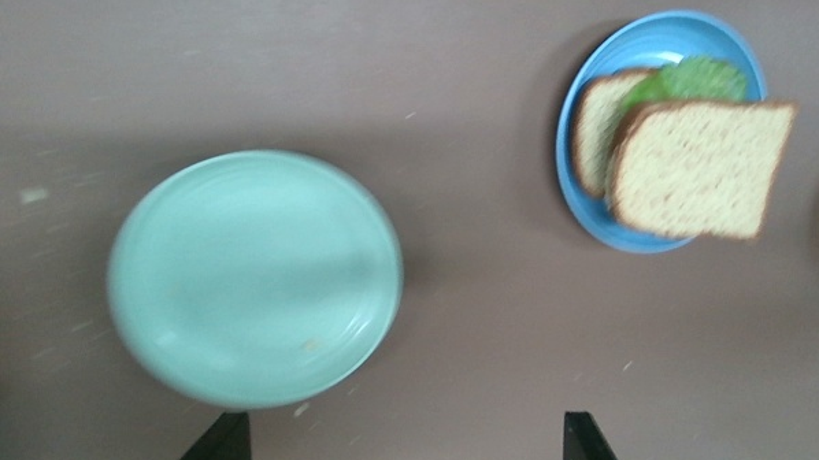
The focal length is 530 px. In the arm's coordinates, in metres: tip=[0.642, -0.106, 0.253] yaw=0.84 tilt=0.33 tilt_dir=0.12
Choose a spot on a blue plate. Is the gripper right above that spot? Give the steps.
Blue plate: at (659, 39)
Going straight down, the gripper lands at: (343, 207)
Gap right in the picture ≈ 0.269 m
Gap up in the picture ≈ 0.119 m
Picture right, in the arm's axes = (cos(yaw), sin(yaw)) = (cos(0.84), sin(0.84)) = (0.667, 0.745)
Picture up, in the arm's axes = (-sin(yaw), cos(yaw)) = (-0.745, 0.667)
Move = gap right × picture right + gap up × picture up = 0.269 × (0.667, 0.745) + 0.119 × (-0.745, 0.667) = (0.091, 0.280) m
New position = tip + move = (0.642, -0.106) + (0.091, 0.280) = (0.733, 0.174) m
Distance to move = √(0.091² + 0.280²) = 0.294 m
Lined up (within 0.02 m)? 0.294 ≥ 0.02, so no
